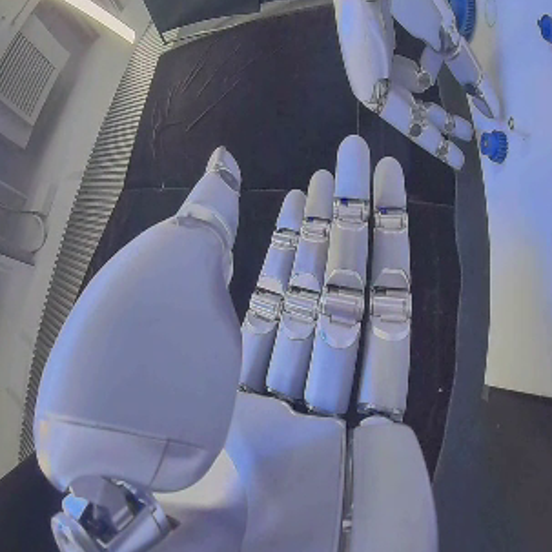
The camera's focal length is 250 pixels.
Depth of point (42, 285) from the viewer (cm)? 106.5 centimetres
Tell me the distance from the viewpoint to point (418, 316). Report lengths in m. 0.628 metres
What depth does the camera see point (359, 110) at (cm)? 73.7 centimetres
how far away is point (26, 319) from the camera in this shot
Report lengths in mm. 1057 millimetres
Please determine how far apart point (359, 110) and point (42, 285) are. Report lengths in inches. 71.3 inches
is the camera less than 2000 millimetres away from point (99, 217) yes
